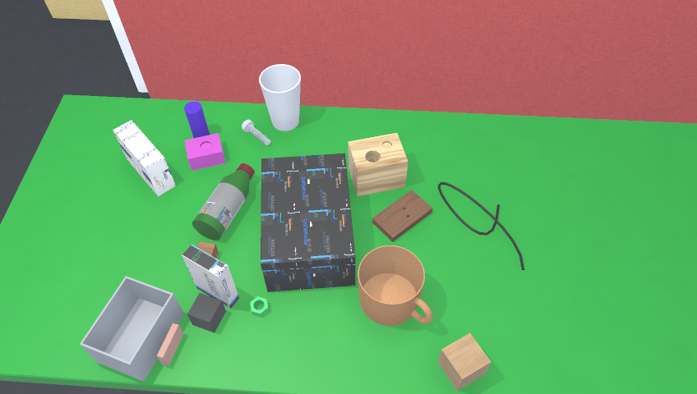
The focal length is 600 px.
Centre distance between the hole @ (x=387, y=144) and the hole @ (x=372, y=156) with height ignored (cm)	3.6
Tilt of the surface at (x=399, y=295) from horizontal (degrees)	0
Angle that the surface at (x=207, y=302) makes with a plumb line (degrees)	90
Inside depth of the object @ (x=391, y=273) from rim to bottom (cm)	7.8
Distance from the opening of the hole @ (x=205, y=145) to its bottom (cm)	0.4
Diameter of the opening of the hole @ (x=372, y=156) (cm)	2.6
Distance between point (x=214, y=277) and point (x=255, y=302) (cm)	9.3
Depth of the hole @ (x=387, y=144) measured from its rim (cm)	0.5
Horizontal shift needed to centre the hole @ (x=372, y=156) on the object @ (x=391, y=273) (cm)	23.0
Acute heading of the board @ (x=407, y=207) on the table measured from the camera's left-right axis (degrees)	40
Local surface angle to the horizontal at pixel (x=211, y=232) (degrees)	90
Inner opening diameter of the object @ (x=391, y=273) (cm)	9.4
